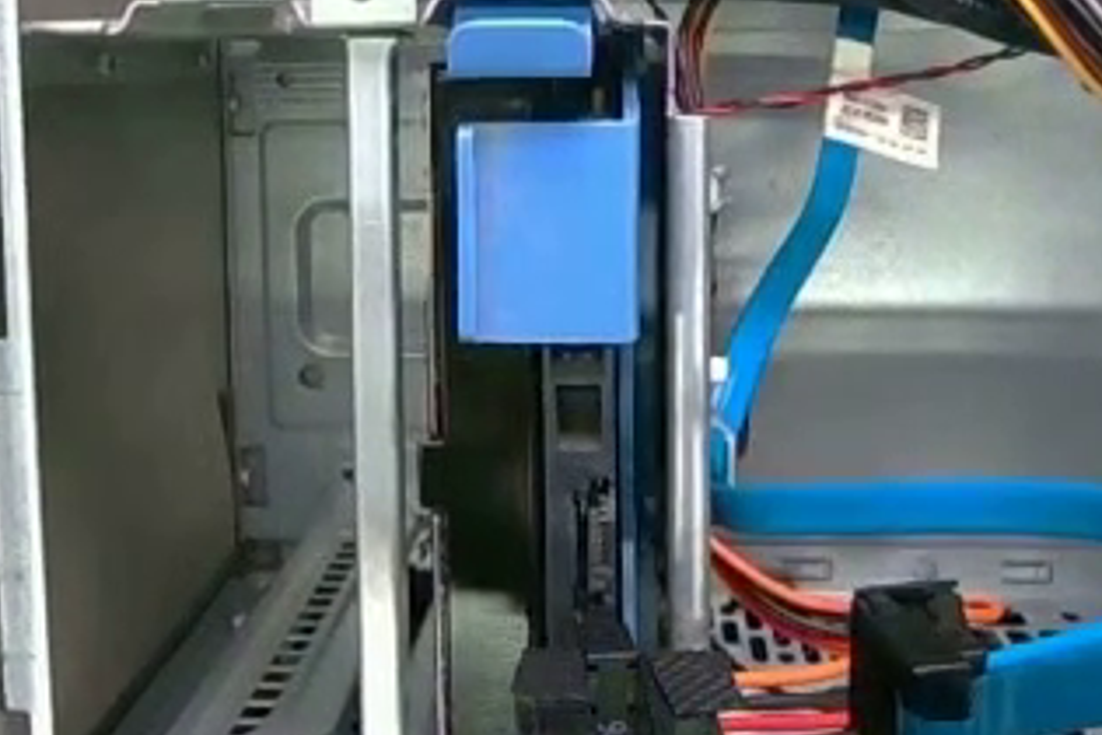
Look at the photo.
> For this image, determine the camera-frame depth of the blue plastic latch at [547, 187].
162 mm
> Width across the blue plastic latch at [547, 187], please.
21 mm
